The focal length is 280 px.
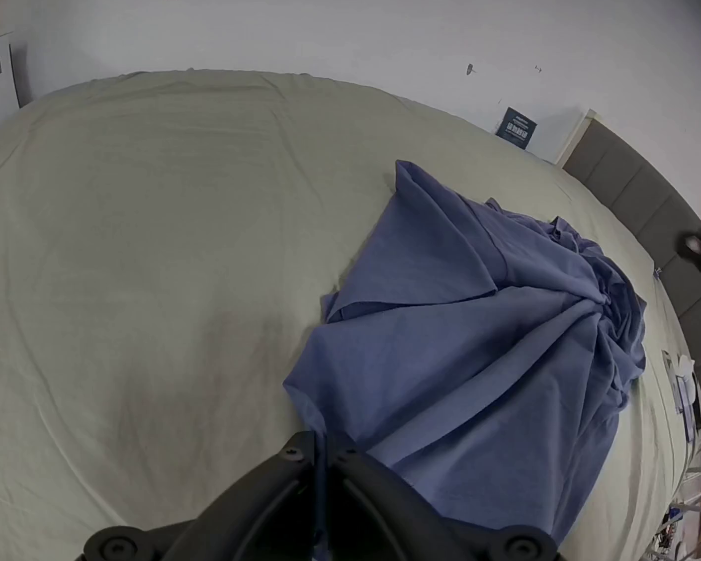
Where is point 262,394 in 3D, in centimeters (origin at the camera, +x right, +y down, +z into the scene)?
(-4.4, 5.8, 13.1)

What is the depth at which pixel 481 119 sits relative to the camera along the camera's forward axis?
0.938m

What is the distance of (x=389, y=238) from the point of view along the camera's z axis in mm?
235

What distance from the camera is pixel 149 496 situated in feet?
0.263

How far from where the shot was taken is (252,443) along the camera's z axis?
0.114 m

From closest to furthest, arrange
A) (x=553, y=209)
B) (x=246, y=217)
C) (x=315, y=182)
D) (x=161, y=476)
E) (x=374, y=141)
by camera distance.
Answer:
(x=161, y=476)
(x=246, y=217)
(x=315, y=182)
(x=374, y=141)
(x=553, y=209)

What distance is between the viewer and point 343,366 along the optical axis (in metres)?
0.148

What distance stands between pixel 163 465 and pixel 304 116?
0.455 metres

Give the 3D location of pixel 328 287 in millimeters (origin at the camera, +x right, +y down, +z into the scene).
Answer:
(-15, 4, 186)

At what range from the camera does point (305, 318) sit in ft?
0.545

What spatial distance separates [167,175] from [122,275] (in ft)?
0.409

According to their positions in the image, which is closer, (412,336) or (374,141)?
(412,336)

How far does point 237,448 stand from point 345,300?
107 mm

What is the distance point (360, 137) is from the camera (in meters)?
0.380

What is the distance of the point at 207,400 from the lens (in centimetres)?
12.0

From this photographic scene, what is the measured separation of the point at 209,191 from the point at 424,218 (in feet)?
0.639

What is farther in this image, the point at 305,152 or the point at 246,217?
the point at 305,152

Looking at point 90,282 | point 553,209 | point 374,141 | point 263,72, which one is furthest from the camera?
point 263,72

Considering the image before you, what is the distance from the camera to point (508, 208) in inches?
15.04

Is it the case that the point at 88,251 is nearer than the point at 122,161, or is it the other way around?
the point at 88,251

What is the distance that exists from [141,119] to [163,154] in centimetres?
15.1

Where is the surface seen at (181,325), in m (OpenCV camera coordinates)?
(-0.095, 0.024, 0.139)

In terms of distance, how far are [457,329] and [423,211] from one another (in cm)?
12.6
